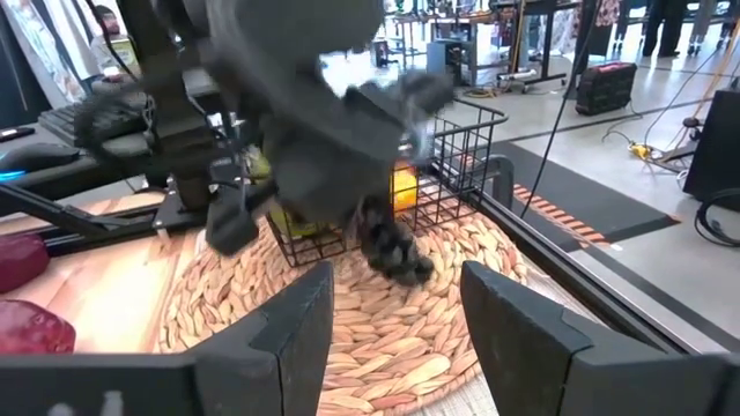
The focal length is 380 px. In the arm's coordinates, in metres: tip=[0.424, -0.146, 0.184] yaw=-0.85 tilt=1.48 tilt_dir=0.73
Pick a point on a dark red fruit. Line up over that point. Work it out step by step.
Dark red fruit: pixel (37, 333)
Where the gripper would land: below the picture
Gap right in the picture ≈ -0.292 m
Gap up in the picture ≈ 0.138 m
Picture right, in the arm's axes = (cos(yaw), sin(yaw)) = (cos(-0.85), sin(-0.85)) = (0.660, -0.751)
Picture up, in the arm's axes = (-sin(yaw), cos(yaw)) = (0.751, 0.660)
Move = gap right × picture right + gap up × picture up = -0.292 × (0.660, -0.751) + 0.138 × (0.751, 0.660) = (-0.089, 0.310) m
New position = tip + move = (0.424, -0.146) + (-0.089, 0.310) = (0.335, 0.164) m
Length of the move = √((-0.089)² + 0.310²) = 0.323 m
Lined up to begin with (within 0.02 m)? 0.323 ≥ 0.02, so no
